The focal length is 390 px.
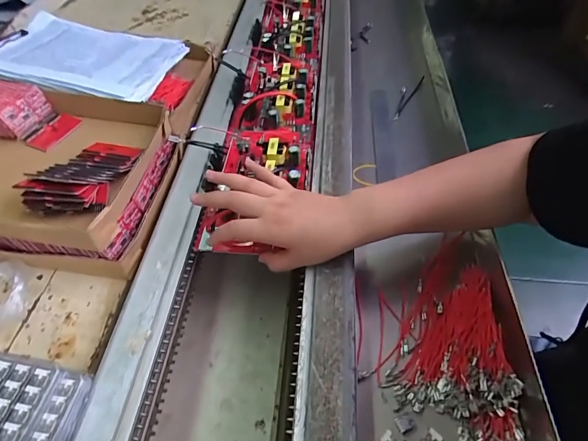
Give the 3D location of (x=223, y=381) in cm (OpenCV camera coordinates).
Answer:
(-8.2, 18.7, 45.4)

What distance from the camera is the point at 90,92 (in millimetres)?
540

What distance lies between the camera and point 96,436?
0.313 metres

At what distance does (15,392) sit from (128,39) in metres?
0.601

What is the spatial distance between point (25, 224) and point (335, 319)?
12.85 inches

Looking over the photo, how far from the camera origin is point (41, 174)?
42.1 centimetres

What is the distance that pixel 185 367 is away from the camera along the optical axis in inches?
18.22

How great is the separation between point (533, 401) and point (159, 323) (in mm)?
349

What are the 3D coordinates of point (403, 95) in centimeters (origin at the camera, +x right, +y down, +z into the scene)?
(19.1, -21.9, 70.4)

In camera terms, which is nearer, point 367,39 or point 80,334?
point 80,334

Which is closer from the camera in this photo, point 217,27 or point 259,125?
point 259,125

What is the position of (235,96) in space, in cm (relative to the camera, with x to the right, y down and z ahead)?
(-9.8, -20.5, 64.7)

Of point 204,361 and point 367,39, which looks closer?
point 204,361

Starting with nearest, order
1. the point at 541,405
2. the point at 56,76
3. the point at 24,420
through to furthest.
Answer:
the point at 24,420 < the point at 541,405 < the point at 56,76

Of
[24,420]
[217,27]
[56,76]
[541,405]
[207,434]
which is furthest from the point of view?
[217,27]

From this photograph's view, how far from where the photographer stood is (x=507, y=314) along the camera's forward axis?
42.9 cm

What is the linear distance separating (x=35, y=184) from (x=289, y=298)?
32.2 centimetres

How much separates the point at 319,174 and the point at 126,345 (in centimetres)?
29.7

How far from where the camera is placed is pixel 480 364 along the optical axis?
1.243 feet

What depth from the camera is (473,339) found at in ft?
1.311

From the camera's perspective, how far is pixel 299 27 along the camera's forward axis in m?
0.724

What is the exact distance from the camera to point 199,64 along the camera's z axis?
0.728 m

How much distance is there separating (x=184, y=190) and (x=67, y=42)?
36.9cm
